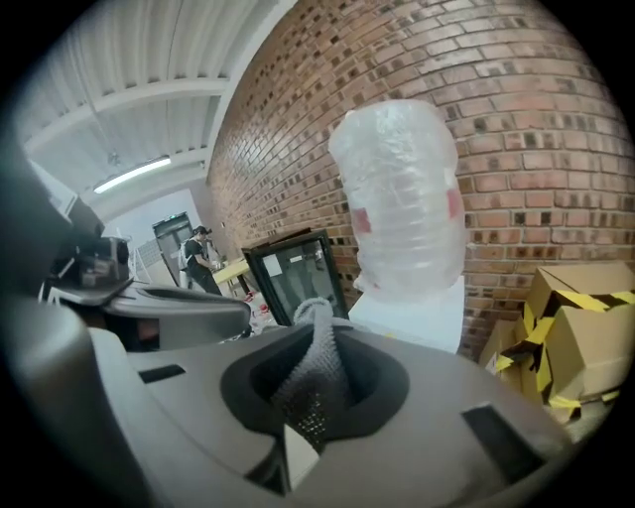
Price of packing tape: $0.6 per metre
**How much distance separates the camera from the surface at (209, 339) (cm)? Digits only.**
9.8

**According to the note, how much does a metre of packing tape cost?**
A metre of packing tape costs $0.6.

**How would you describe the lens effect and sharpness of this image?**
Strong fisheye distortion, slightly soft

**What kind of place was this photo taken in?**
It was taken in an indoor workshop-like room with a brick wall.

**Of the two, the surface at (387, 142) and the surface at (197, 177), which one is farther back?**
surface at (197, 177)

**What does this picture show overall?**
A fisheye view over a grey device with a mesh-like grey fabric in its dark opening, with a large plastic-wrapped bundle, cardboard boxes and a person in the room beyond.

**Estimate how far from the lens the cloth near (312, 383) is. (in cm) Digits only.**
7.3

